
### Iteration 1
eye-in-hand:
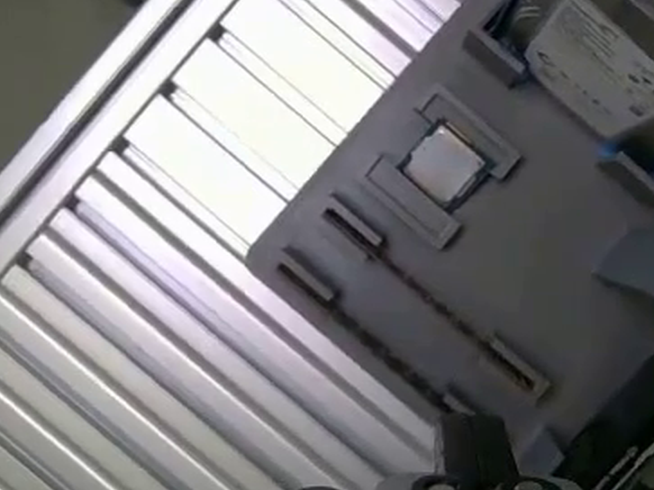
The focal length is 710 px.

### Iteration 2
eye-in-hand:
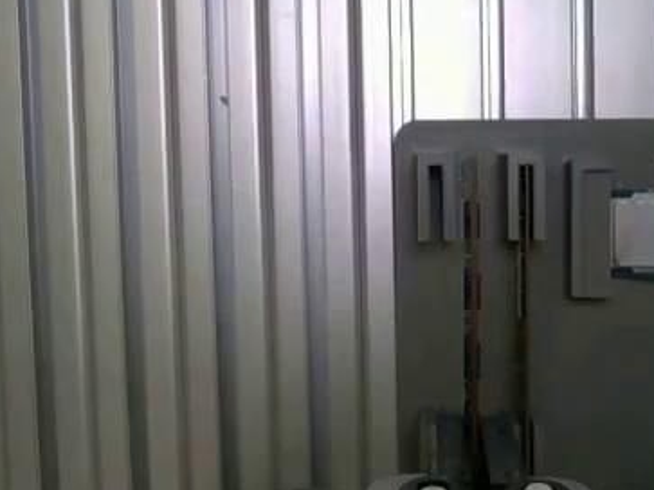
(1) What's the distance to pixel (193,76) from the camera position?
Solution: I'd say 31.1 cm.

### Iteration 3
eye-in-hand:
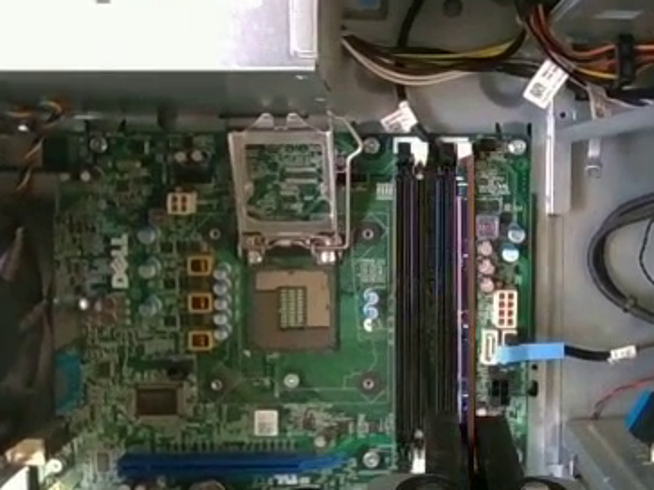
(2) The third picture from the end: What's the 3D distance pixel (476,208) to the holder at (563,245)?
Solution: 4.9 cm
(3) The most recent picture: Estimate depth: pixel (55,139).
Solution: Roughly 34.6 cm from the viewpoint.

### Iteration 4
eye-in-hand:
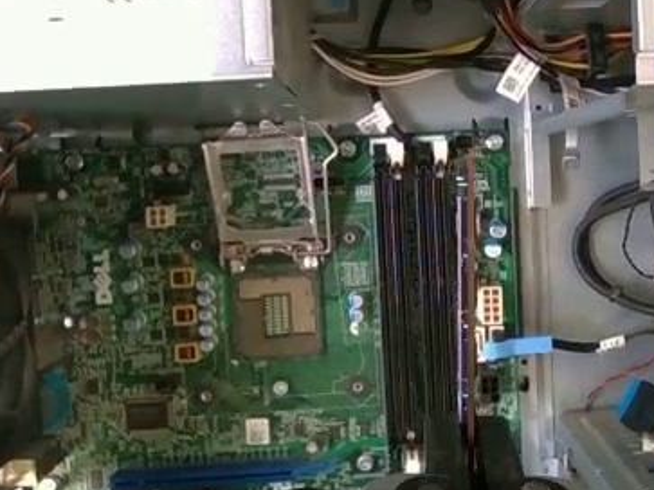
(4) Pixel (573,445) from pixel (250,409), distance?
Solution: Straight line: 15.8 cm.
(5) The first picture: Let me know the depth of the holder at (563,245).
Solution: Approximately 35.8 cm.
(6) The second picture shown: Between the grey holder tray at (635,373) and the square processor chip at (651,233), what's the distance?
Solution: roughly 6.2 cm

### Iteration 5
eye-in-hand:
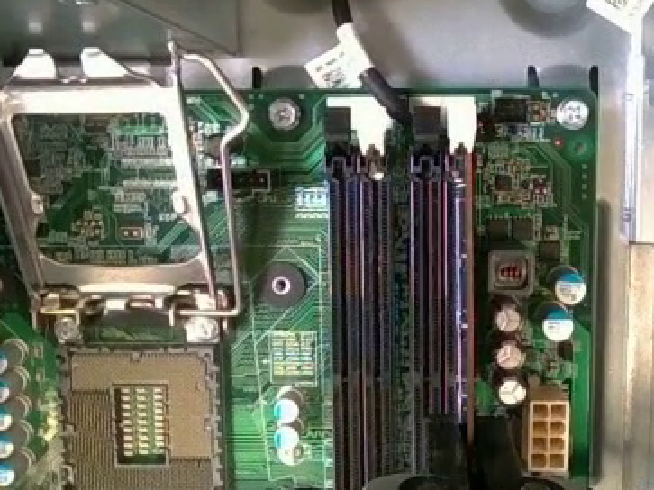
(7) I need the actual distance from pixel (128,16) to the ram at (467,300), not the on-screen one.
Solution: Just about 9.4 cm.
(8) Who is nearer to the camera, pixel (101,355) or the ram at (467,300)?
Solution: The ram at (467,300), I think.

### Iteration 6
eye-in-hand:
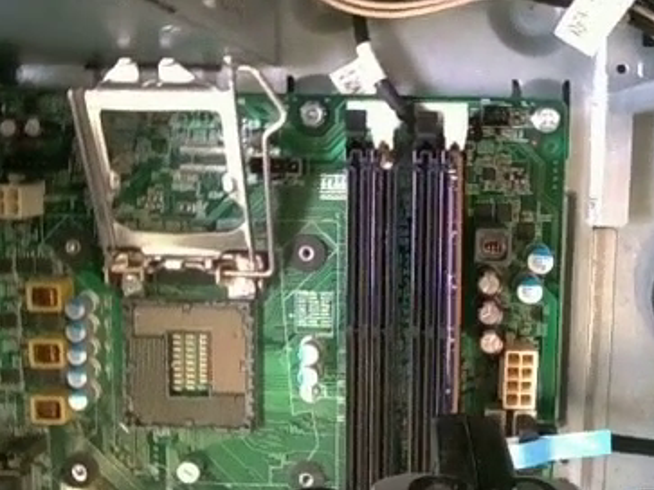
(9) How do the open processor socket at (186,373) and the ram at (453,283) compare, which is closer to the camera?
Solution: The ram is closest.
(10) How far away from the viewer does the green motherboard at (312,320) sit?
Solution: The green motherboard at (312,320) sits about 23.0 cm away.
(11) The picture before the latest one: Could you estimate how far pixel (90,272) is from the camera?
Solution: Looks like 18.4 cm.
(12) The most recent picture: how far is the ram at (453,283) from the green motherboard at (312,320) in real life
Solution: Straight line: 4.9 cm.
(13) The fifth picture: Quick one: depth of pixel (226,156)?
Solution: The depth is 16.8 cm.
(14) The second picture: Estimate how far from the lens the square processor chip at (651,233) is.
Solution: Roughly 28.0 cm from the viewpoint.
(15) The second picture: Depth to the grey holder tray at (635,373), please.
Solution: It's about 29.5 cm away.
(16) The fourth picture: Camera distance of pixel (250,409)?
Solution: About 36.3 cm.
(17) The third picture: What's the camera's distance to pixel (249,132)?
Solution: 32.7 cm, roughly.
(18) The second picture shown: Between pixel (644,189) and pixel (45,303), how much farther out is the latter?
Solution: My estimate is 4.6 cm.
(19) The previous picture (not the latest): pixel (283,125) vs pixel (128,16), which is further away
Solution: Pixel (283,125) is the more distant one.
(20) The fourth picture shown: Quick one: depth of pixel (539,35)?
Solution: Depth: 32.3 cm.
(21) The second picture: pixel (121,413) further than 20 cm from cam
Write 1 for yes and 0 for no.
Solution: 1
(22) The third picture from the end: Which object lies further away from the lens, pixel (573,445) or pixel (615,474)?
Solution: Looks like pixel (573,445).
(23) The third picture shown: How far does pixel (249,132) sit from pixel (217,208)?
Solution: Around 4.7 cm.
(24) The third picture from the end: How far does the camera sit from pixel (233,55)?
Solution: About 20.7 cm from the camera.
